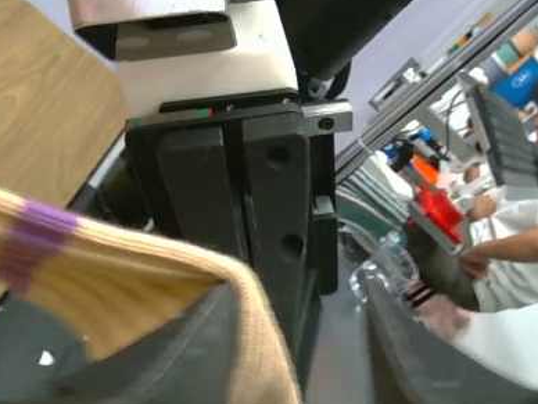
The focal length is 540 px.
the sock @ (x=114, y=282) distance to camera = 13.8 centimetres
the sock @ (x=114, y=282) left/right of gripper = Left
